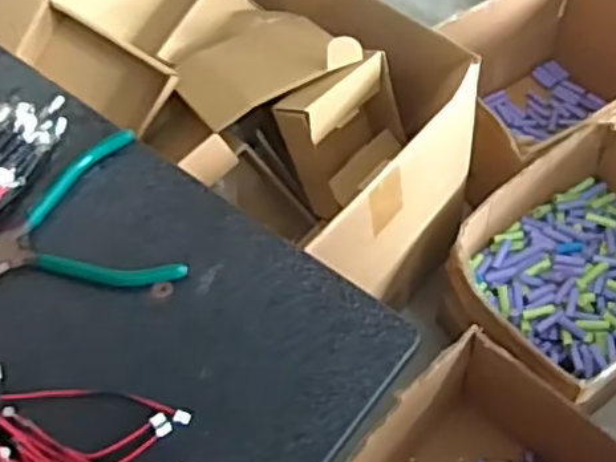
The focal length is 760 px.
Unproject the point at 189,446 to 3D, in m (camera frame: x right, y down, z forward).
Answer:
(-0.062, 0.115, 0.421)

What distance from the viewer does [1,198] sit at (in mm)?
509

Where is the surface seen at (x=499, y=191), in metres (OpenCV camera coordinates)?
(0.280, -0.058, 1.079)

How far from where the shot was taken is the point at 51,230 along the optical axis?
0.502 m

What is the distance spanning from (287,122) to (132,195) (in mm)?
428

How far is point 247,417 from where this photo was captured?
1.398ft

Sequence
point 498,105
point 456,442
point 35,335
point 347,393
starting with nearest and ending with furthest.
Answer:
point 347,393, point 35,335, point 456,442, point 498,105

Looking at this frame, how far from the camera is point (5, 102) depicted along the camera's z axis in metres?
0.536

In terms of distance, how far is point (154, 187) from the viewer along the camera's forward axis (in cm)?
50.7

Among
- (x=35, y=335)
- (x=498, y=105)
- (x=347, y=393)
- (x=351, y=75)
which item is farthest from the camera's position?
(x=498, y=105)

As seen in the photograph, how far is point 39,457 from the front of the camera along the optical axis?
1.395ft

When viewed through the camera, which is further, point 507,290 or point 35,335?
point 507,290

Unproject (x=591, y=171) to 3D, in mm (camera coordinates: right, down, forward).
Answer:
(477, -101, 1223)

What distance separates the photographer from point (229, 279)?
46.9cm

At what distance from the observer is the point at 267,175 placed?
102.1cm

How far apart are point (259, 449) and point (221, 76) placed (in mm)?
681

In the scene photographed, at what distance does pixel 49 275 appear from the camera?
0.489m

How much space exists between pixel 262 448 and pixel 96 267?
152 millimetres

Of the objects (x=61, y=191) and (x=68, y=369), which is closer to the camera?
(x=68, y=369)

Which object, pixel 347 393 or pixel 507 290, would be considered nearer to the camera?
pixel 347 393

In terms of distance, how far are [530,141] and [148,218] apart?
0.768m

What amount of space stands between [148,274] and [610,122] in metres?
0.865

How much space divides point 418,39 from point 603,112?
0.372 metres
